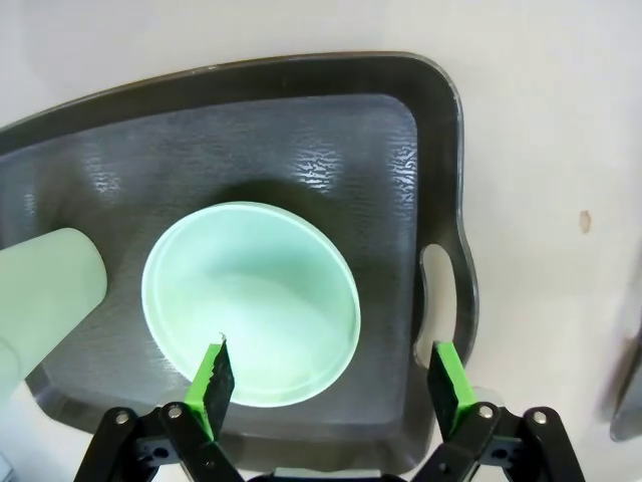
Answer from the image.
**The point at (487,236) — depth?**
Around 20.7 cm

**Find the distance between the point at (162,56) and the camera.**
Around 18.8 cm

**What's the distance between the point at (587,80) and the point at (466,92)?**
Around 8.7 cm

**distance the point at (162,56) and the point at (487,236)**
Around 22.9 cm

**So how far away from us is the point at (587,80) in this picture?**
Around 16.6 cm

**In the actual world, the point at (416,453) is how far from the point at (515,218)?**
Around 18.3 cm

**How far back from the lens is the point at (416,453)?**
Around 24.0 cm

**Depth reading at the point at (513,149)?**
Around 18.8 cm

